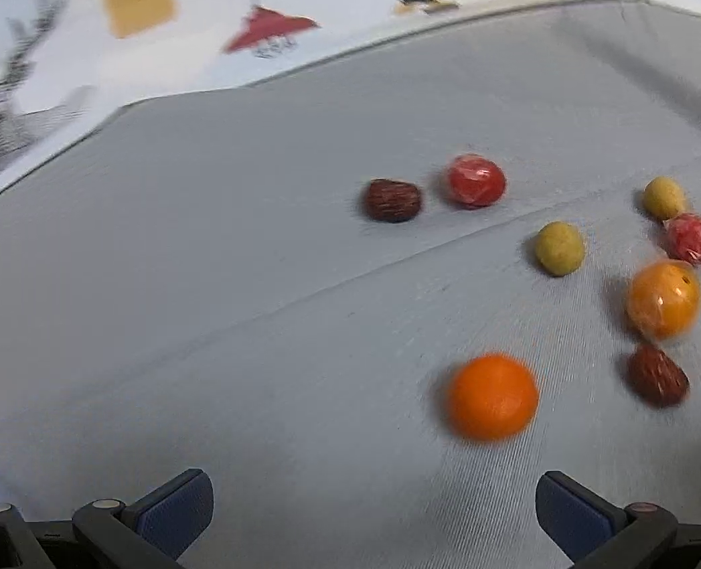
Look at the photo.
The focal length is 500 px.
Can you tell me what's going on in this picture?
Several small round fruits and dried, wrinkled ones are scattered on a grey cloth in front of a gripper's two dark fingers.
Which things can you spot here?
I can see two dark red wrinkled dates, two wrapped red fruits, two yellow-green balls, two orange fruits, a grey cloth and two gripper fingers.
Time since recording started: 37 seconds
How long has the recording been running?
37 seconds
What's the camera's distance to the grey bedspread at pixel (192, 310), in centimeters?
approximately 23.9 centimeters
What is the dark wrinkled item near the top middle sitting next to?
A shiny wrapped red fruit
